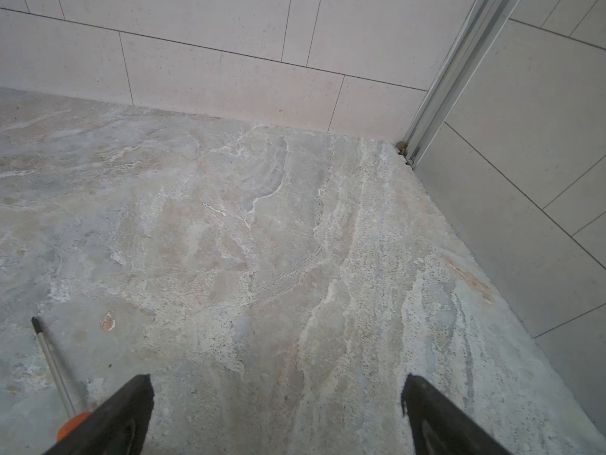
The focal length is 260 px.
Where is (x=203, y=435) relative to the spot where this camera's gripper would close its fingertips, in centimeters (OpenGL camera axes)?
(-4.4, -5.1, -3.9)

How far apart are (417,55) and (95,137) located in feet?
1.471

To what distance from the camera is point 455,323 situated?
0.743ft

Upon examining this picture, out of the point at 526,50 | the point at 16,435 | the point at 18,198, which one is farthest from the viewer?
the point at 526,50

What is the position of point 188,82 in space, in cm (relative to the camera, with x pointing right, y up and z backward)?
(-16.8, 19.6, -36.5)

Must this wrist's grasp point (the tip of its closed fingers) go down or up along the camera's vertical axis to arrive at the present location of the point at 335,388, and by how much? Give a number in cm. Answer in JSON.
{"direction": "down", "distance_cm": 4.3}

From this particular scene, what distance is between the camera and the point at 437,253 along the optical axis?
0.287 m

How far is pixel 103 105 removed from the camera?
1.147 ft

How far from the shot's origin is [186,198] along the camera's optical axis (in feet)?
0.833

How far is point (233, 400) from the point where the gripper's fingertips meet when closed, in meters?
0.075

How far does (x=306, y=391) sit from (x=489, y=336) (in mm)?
168

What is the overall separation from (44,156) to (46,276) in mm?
167

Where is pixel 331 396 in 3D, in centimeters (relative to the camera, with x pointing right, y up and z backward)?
(1.8, -10.1, -16.1)

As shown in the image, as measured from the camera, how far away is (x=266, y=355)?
0.548 ft

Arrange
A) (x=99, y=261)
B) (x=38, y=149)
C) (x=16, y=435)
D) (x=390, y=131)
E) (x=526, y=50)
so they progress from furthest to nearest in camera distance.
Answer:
(x=390, y=131) → (x=526, y=50) → (x=38, y=149) → (x=99, y=261) → (x=16, y=435)

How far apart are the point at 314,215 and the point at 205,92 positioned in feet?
0.834

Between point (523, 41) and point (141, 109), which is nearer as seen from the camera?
point (523, 41)

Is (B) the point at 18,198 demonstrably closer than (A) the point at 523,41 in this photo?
Yes

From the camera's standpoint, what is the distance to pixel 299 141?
1.311 ft

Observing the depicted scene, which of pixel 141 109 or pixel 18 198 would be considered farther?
pixel 141 109

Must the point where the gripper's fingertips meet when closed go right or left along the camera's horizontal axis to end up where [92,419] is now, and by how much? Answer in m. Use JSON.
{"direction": "left", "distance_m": 0.047}

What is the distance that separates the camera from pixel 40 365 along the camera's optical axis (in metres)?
0.130

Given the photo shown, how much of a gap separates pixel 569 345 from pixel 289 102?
41.9 cm

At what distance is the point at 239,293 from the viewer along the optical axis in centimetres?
19.4

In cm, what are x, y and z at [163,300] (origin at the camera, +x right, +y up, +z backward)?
(-10.3, -5.0, -17.5)

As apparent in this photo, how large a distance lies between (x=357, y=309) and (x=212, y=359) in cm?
11.7

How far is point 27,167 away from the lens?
0.774 ft
